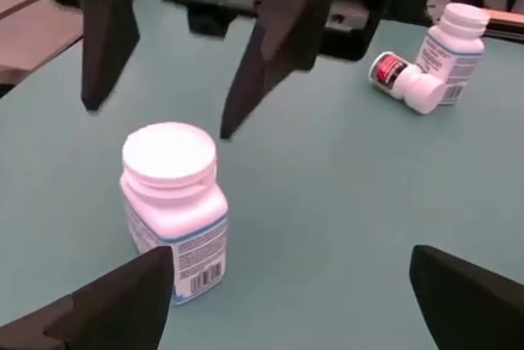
Give the true size of the small white bottle at (397,77) along its longest axis. Round it.
approx. 7 centimetres
Would you mind estimating how wide the small white bottle at (397,77) is? Round it.
approx. 3 centimetres
